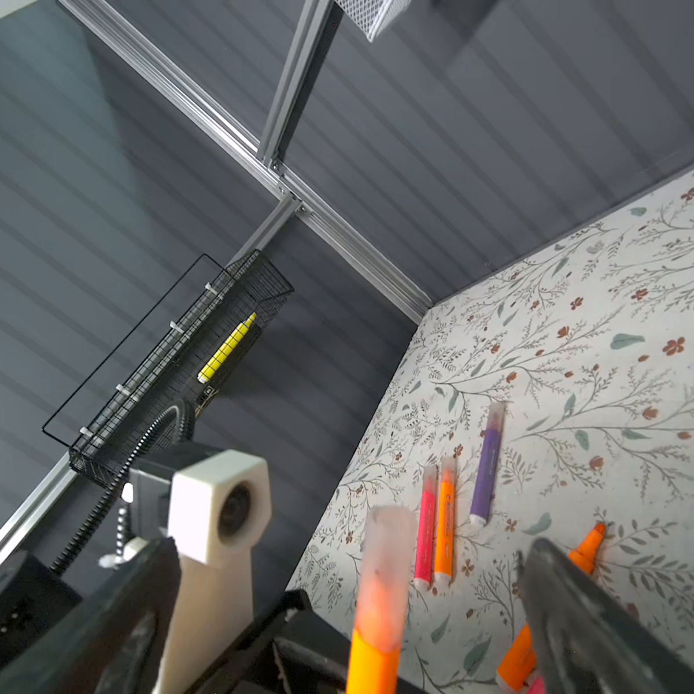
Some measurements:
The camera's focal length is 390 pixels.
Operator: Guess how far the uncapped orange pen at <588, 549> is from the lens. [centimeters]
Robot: 26.5 cm.
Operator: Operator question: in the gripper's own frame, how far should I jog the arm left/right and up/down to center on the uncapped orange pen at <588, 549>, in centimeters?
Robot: Move 15.9 cm to the right and 14.9 cm down.
